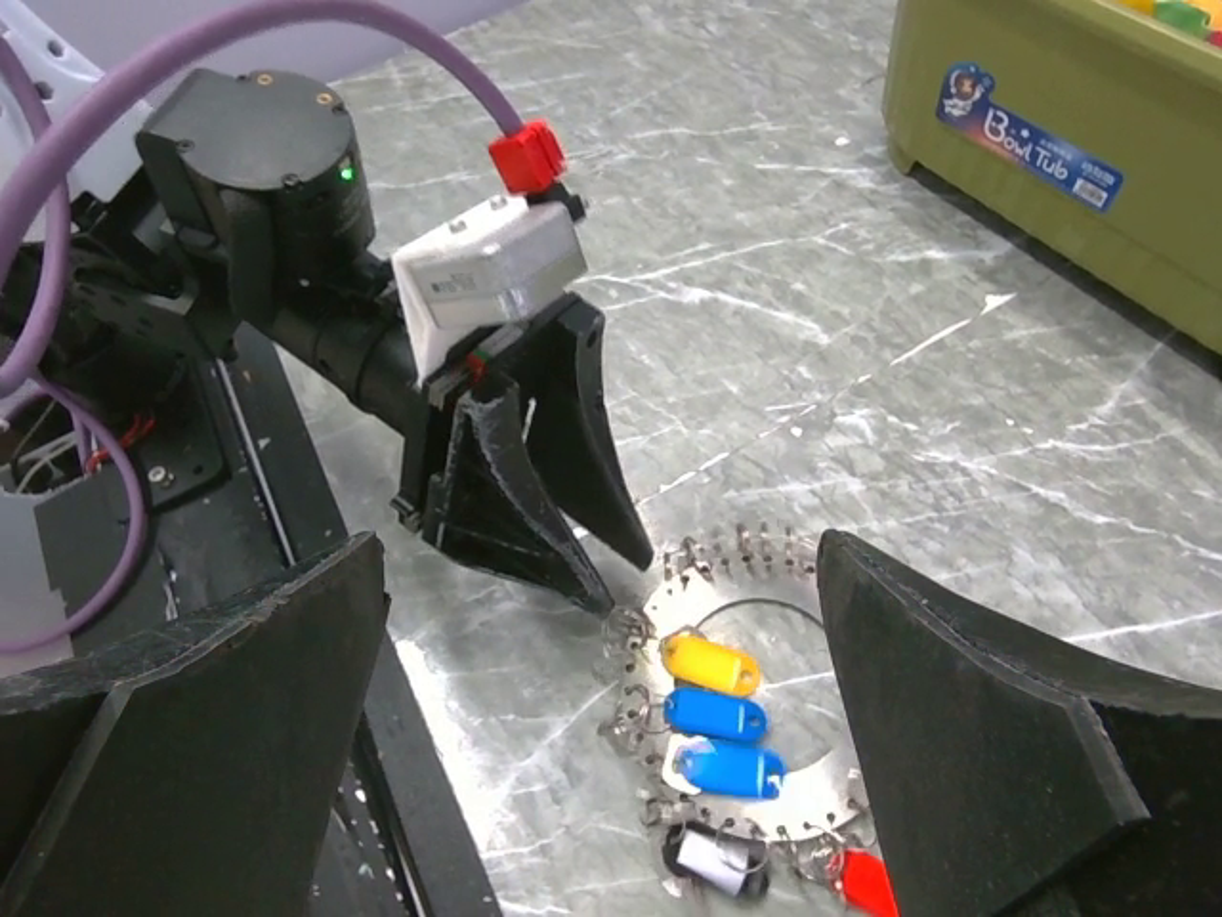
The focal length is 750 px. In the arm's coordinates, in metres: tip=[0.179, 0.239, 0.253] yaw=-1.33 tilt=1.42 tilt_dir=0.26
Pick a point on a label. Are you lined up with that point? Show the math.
Label: pixel (1028, 130)
Spot straight below the gripper: (671, 758)
Offset right in the image ~ 0.215 m
Offset up in the image ~ 0.314 m
Image right, in the arm's axes = (cos(yaw), sin(yaw)) = (cos(-1.33), sin(-1.33)) = (0.238, -0.971)
Image up, in the arm's axes = (-sin(yaw), cos(yaw)) = (0.971, 0.238)
Move = offset right * image right + offset up * image up = 0.215 * (0.238, -0.971) + 0.314 * (0.971, 0.238) = (0.356, -0.134) m
New position = tip + move = (0.179, 0.239) + (0.356, -0.134) = (0.535, 0.105) m
Length of the move = sqrt(0.356**2 + (-0.134)**2) = 0.380 m
Lined up (within 0.02 m)? 0.380 >= 0.02, so no
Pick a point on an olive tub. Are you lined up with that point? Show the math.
Olive tub: pixel (1146, 230)
Spot straight below the gripper: (671, 758)
Offset right in the image ~ 0.266 m
Offset up in the image ~ 0.251 m
Image right, in the arm's axes = (cos(yaw), sin(yaw)) = (cos(-1.33), sin(-1.33)) = (0.238, -0.971)
Image up, in the arm's axes = (-sin(yaw), cos(yaw)) = (0.971, 0.238)
Move = offset right * image right + offset up * image up = 0.266 * (0.238, -0.971) + 0.251 * (0.971, 0.238) = (0.307, -0.199) m
New position = tip + move = (0.179, 0.239) + (0.307, -0.199) = (0.486, 0.040) m
Length of the move = sqrt(0.307**2 + (-0.199)**2) = 0.366 m
Lined up (within 0.02 m)? 0.366 >= 0.02, so no
